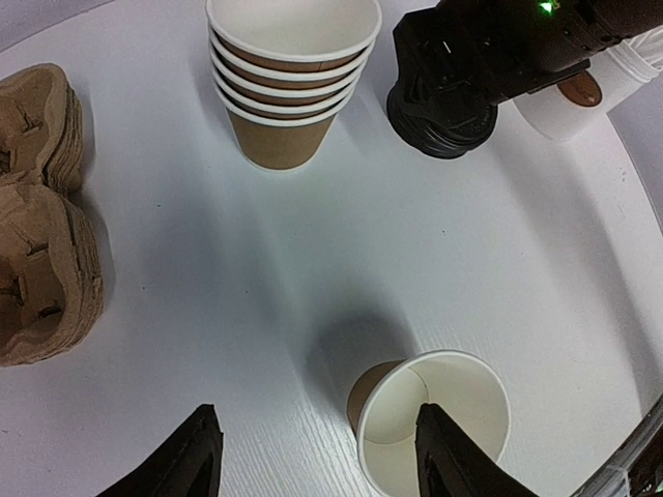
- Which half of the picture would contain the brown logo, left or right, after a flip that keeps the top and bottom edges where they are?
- Left.
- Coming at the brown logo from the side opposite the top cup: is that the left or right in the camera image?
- Right.
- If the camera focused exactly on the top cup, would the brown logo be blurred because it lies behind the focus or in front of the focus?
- Behind the focus.
